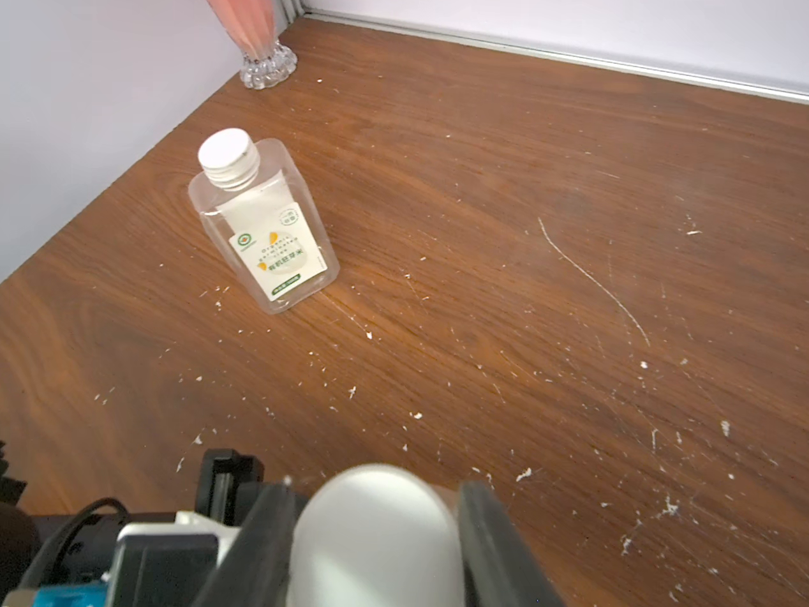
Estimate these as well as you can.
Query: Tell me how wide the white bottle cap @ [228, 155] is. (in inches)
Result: 1.6 in
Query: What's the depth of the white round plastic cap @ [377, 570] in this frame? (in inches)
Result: 3.0 in
